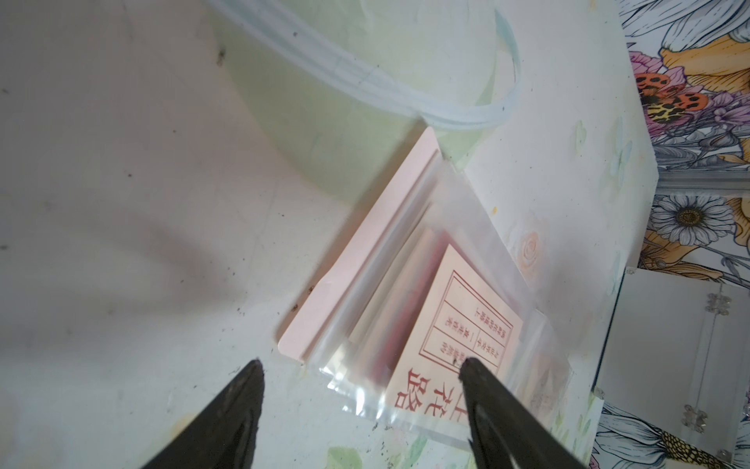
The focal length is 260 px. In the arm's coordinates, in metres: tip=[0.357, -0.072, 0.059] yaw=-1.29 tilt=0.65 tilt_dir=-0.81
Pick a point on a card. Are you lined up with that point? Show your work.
Card: pixel (467, 324)
Where the gripper would land if it went straight down: (313, 315)
Error right in the picture ≈ 0.119 m
Error up in the picture ≈ -0.038 m
Picture right, in the arm's axes = (cos(yaw), sin(yaw)) = (cos(-1.29), sin(-1.29)) = (0.277, -0.961)
Picture up, in the arm's axes = (-sin(yaw), cos(yaw)) = (0.961, 0.277)
Move = error right × picture right + error up × picture up = 0.119 × (0.277, -0.961) + (-0.038) × (0.961, 0.277) = (-0.004, -0.125) m
Goal = tip + move = (0.357, -0.072) + (-0.004, -0.125) = (0.353, -0.197) m
Distance to move = √((-0.004)² + (-0.125)²) = 0.125 m
Lined up (within 0.02 m)? 0.125 ≥ 0.02, so no
